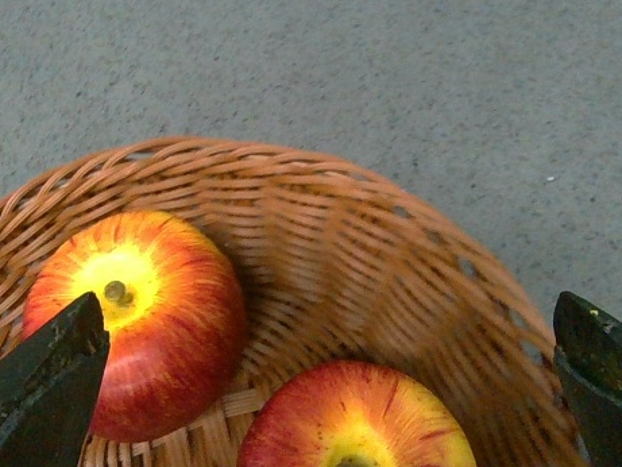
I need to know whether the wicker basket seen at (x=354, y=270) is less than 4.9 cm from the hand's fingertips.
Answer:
Nope
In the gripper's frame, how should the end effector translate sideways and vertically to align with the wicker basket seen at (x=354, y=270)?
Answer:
2.2 cm to the right; 5.8 cm down
